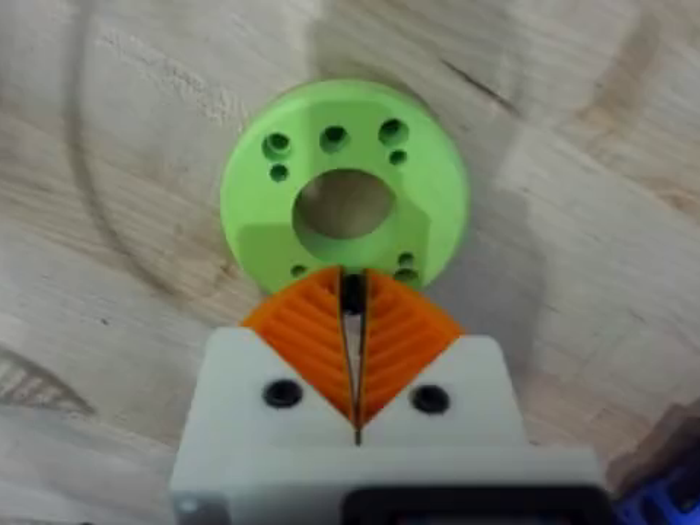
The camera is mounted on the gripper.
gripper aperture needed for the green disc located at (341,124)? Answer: 8.4 cm
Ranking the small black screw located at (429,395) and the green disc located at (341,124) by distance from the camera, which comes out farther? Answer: the green disc
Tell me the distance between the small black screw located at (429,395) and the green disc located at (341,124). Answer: 8.8 cm
